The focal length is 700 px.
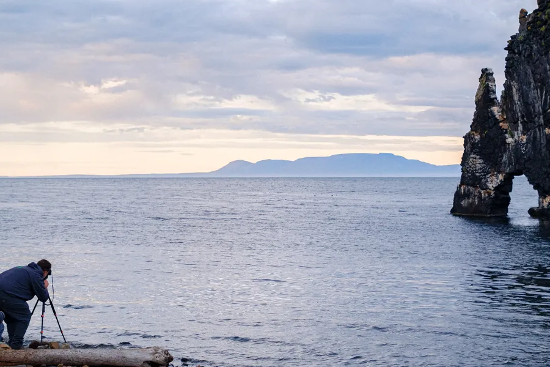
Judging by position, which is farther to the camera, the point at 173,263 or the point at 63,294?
the point at 173,263

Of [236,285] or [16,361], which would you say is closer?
[16,361]

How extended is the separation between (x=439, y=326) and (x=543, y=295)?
9.02 m

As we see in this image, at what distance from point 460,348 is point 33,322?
14713 millimetres

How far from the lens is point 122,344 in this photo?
2192cm

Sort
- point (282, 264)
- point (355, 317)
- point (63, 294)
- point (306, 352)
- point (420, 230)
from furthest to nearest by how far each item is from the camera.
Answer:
point (420, 230) > point (282, 264) > point (63, 294) > point (355, 317) > point (306, 352)

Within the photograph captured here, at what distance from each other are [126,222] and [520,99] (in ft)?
149

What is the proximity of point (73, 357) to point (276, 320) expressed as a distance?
9.88 m

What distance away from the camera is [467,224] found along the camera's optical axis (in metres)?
72.0

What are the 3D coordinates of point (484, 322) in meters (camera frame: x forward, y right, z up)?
(24.73, 7.45, -4.93)

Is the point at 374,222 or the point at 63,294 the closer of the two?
the point at 63,294

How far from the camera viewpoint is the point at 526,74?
75.5 m

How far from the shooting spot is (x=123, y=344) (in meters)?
21.9

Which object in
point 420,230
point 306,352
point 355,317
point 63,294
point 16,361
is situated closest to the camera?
point 16,361

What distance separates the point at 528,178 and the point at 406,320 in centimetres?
5844

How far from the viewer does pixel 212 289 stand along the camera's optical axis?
1275 inches

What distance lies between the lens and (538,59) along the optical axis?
2859 inches

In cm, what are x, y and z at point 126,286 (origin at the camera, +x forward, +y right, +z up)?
(3290, -686, -475)

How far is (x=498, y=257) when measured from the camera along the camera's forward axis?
4479 centimetres

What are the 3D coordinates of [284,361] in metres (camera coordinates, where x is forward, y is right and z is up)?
(20.06, 0.28, -5.06)

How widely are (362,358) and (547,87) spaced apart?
197 ft

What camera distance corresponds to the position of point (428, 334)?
23.1 metres

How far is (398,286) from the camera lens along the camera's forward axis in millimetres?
33084
